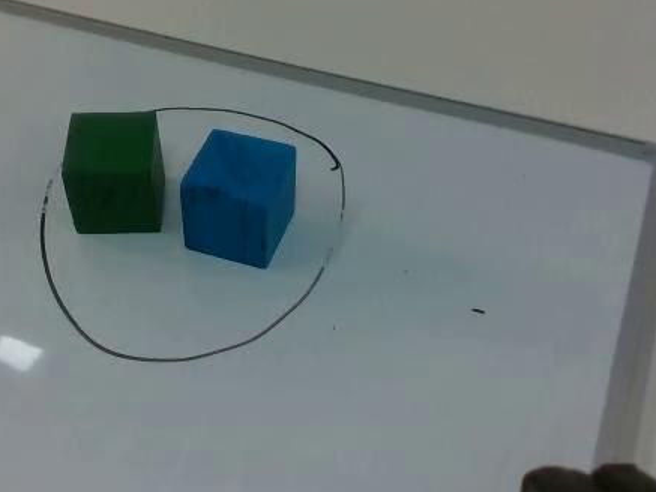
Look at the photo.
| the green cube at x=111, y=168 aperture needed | 5.6 cm. |
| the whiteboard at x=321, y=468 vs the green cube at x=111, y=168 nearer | The whiteboard. |
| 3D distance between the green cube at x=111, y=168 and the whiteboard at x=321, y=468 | 19.3 cm. |
